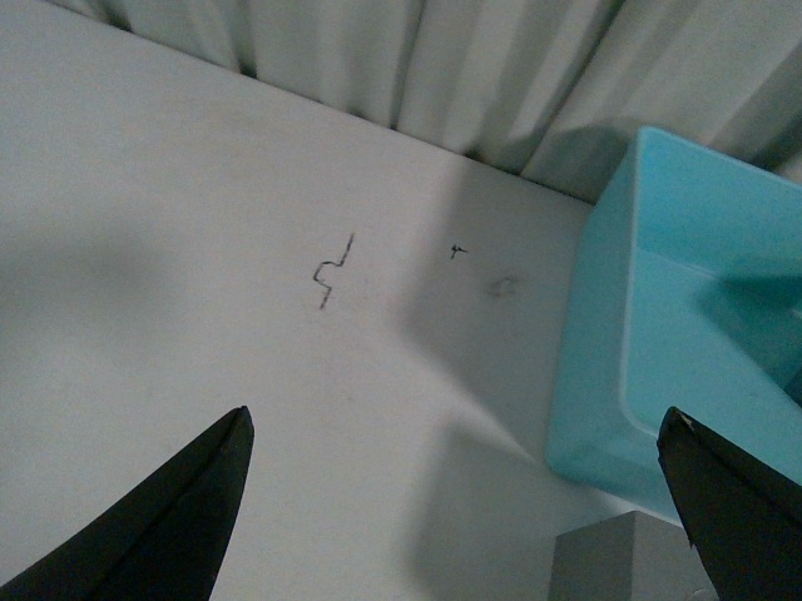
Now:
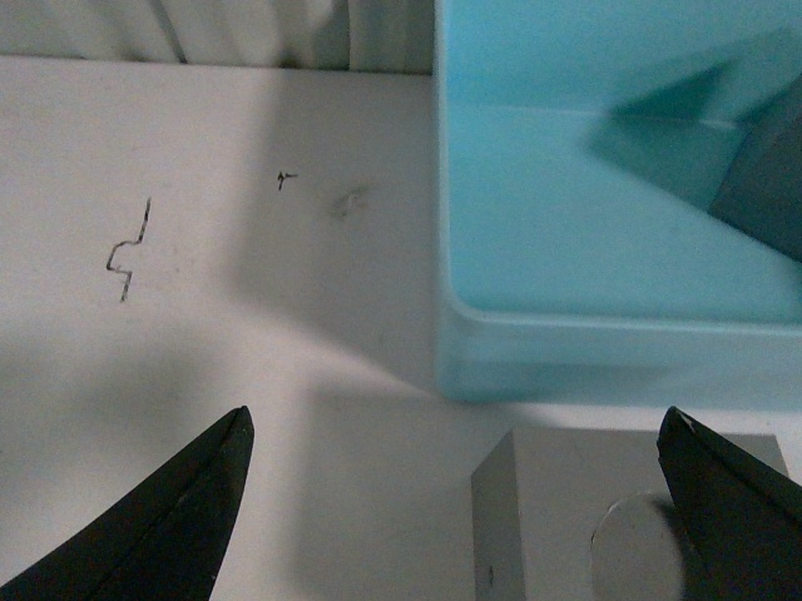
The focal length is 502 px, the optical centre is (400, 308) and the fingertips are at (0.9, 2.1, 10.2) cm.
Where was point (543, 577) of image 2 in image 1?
out of view
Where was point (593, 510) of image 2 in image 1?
[682, 589]
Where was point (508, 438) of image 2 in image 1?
[626, 518]
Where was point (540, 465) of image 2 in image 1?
[651, 545]
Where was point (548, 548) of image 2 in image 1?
out of view
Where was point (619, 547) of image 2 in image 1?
out of view
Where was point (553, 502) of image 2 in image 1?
[657, 575]
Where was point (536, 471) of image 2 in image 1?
[647, 548]
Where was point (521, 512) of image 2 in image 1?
[632, 573]
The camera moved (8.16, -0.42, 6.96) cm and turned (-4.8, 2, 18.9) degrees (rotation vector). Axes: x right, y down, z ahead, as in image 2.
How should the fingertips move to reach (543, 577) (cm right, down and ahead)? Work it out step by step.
In image 1: out of view, so can't triangulate
Depth ≈ 13.8 cm
Right of the camera = (x - centre x) * depth / focal length = (543 - 400) * 13.8 / 502 = 3.9 cm
Down from the camera = (y - centre y) * depth / focal length = (577 - 308) * 13.8 / 502 = 7.4 cm
From the fingertips = (right, down, depth) - fingertips = (3.9, 7.4, 13.8) - (0.9, 2.1, 10.2) = (3.0, 5.3, 3.6) cm
Between the fingers? no
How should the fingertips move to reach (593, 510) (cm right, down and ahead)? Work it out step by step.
In image 1: (682, 589)
Lens distortion: small
Corrected for the turn = (682, 589) rotated by (4.8, -2, -18.9) degrees = (715, 436)
Parallax in x = 715 - 593 = 122 px
Pixels from centre = 715 - 400 = 315 px
Depth = (focal length * move right - pixels from centre * move ahead) / parallax = (502 * 8.16 - 315 * 6.96) / 122 = (4096.32 - 2192.4) / 122 = 1903.92 / 122 = 15.6 cm
Right of the camera = (x - centre x) * depth / focal length = (593 - 400) * 15.6 / 502 = 6.0 cm
Down from the camera = (y - centre y) * depth / focal length = (510 - 308) * 15.6 / 502 = 6.3 cm
From the fingertips = (right, down, depth) - fingertips = (6.0, 6.3, 15.6) - (0.9, 2.1, 10.2) = (5.1, 4.2, 5.4) cm
Between the fingers? no
